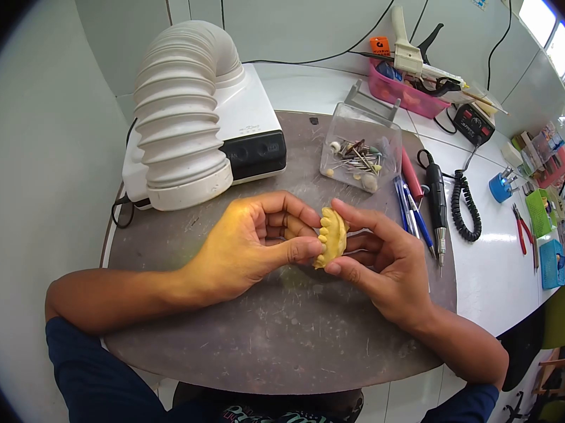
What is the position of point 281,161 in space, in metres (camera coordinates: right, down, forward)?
(-0.002, -0.055, 0.238)

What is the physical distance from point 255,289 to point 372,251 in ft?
0.420

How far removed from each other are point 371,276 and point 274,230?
0.106 meters

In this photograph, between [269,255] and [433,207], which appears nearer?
[269,255]

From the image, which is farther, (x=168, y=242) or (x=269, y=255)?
(x=168, y=242)

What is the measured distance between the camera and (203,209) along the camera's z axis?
252 mm

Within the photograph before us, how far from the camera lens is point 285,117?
32.5cm

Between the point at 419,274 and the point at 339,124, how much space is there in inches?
9.28

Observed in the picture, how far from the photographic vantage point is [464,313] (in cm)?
21.1

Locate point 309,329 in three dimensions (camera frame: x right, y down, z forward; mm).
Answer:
(27, 124, 204)

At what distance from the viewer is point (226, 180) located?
0.445ft

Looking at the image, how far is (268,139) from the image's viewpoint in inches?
8.78

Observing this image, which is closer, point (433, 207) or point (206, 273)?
point (206, 273)

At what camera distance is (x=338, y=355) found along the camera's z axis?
0.629 feet

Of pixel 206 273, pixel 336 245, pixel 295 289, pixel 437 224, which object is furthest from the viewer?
pixel 437 224

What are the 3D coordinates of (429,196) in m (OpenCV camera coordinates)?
(0.222, -0.025, 0.275)

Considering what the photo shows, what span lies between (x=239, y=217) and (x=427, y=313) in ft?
0.648

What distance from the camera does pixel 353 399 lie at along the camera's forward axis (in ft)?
1.126

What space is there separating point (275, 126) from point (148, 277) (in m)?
0.199

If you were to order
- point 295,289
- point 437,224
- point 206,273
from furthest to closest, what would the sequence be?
point 437,224, point 295,289, point 206,273

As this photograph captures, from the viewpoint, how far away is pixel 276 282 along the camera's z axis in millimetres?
223

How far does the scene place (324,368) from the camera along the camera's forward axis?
18.4 centimetres

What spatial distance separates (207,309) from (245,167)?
6.20 inches
